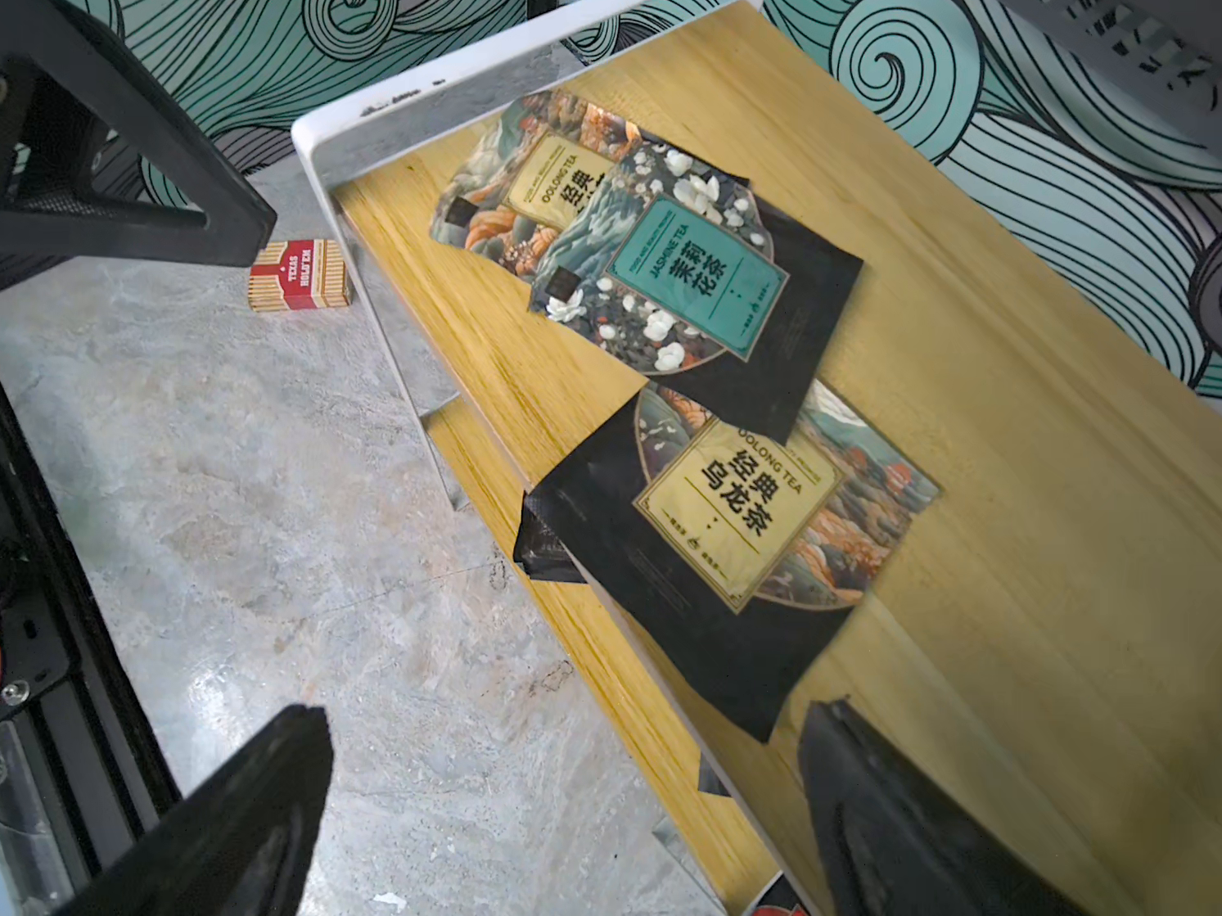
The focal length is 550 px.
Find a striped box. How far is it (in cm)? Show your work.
Position in the image: (298, 269)
Edge pixels: (296, 240), (299, 308)
Size in pixels = sqrt((299 - 296)^2 + (308 - 240)^2) = 68 px
True size: about 6.7 cm
Distance from the camera = focal length * true size / size in pixels = 550 * 6.7 / 68 = 54.2 cm
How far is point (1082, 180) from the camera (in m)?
0.41
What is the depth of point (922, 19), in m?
0.43
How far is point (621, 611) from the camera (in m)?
0.14
